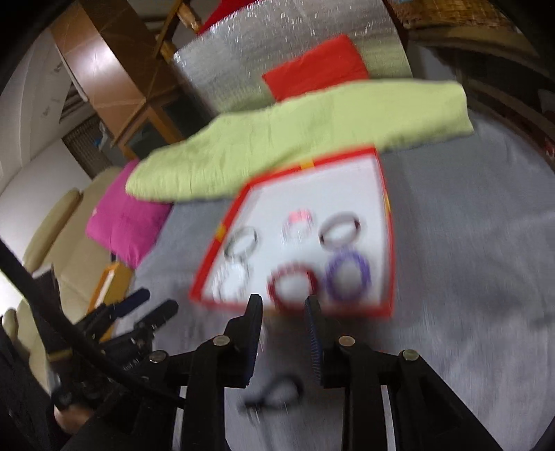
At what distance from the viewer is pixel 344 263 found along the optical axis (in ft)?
0.734

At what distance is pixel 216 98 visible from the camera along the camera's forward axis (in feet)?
2.697

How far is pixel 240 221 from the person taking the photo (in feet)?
1.254

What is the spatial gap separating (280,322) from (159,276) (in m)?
0.338

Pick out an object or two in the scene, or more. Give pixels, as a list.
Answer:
- black cable (52,312)
- dark bracelet (278,392)

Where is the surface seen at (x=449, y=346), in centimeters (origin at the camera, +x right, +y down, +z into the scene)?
(14.2, 8.6, 12.2)

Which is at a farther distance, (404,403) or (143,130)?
(143,130)

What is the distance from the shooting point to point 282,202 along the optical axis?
355 millimetres

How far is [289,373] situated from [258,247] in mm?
183

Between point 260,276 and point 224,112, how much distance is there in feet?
3.181

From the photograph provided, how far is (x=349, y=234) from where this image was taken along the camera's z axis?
0.802 ft

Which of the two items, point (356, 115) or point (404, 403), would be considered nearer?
point (404, 403)

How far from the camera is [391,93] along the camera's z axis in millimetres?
286

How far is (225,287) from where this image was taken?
0.956ft

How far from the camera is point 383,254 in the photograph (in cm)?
20.8

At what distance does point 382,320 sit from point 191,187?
1.549 ft

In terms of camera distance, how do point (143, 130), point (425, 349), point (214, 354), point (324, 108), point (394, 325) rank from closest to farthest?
1. point (214, 354)
2. point (425, 349)
3. point (394, 325)
4. point (324, 108)
5. point (143, 130)

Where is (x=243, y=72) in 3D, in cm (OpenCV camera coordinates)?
(-16.8, -76.0, 70.5)
